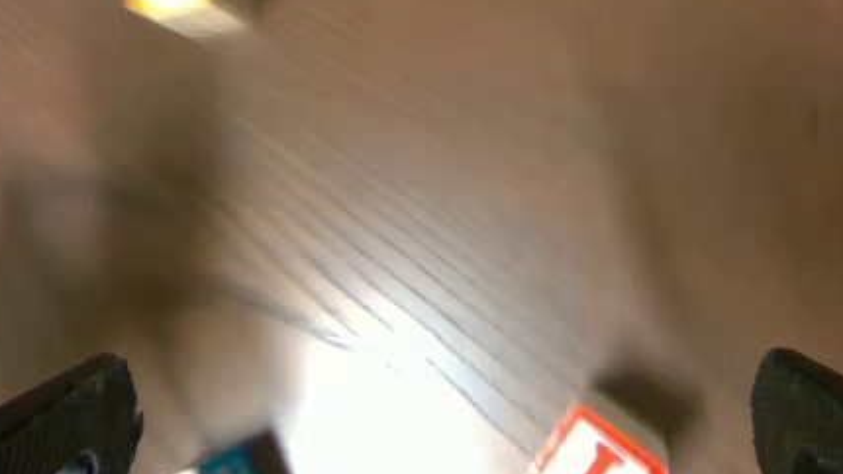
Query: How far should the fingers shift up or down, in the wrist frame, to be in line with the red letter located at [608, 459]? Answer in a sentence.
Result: In the gripper's frame, the red letter located at [608, 459] sits relative to its pointing line, up or down, at 7.2cm down.
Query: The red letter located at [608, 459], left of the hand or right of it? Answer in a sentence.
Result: Aligning the TCP with the red letter located at [608, 459] requires a shift to the right.
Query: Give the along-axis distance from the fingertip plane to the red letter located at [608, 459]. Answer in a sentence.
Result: Depth-wise, along the approach, the red letter located at [608, 459] lies in front of the fingers by 5.2cm.
